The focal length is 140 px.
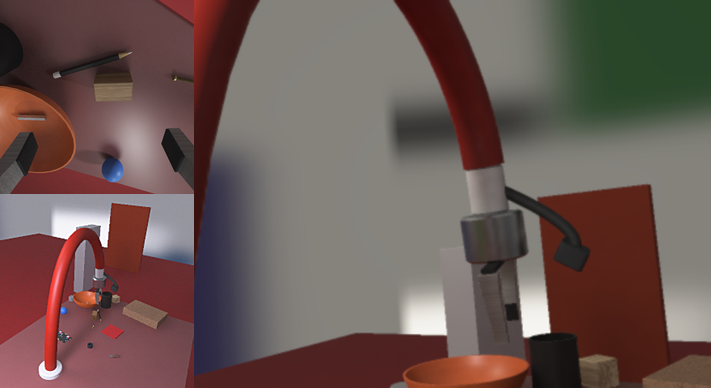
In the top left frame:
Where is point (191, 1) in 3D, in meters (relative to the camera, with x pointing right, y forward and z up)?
(0.098, 0.148, 0.099)

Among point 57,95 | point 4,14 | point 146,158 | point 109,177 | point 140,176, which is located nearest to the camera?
point 4,14

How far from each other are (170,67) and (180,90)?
0.134ft

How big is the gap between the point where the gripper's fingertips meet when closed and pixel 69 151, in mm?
161

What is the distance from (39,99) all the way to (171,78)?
178 millimetres

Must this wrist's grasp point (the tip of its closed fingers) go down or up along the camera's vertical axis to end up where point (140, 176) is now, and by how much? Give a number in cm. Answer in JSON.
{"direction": "down", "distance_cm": 15.1}

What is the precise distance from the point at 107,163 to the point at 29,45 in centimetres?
24.1

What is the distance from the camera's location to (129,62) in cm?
19.3

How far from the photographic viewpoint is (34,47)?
195mm

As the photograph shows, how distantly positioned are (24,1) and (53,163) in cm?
24.9

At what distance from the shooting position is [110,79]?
0.182 meters

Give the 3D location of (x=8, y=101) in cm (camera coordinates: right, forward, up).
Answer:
(-14.9, 23.9, -0.7)

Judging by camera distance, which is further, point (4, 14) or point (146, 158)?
point (146, 158)

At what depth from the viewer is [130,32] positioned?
175mm

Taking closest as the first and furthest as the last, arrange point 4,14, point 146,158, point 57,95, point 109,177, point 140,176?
point 4,14
point 57,95
point 109,177
point 146,158
point 140,176

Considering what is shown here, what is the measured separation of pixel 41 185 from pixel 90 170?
2033mm

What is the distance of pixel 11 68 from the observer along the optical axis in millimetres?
188

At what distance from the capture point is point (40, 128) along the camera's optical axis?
10.55 inches

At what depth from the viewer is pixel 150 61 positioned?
0.190 metres

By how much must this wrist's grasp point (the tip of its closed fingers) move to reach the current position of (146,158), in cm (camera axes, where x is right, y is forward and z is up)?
(9.7, 19.0, -9.6)

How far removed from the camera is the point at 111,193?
72.21 inches

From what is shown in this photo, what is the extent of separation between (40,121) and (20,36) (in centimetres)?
14.3

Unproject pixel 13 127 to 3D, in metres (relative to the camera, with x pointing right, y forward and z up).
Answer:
(-0.157, 0.268, -0.056)

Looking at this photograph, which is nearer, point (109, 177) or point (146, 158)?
point (109, 177)

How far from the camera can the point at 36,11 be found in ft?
0.567

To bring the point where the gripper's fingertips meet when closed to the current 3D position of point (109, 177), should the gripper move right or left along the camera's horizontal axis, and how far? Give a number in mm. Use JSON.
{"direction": "right", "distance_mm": 21}

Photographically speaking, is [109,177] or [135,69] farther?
[109,177]
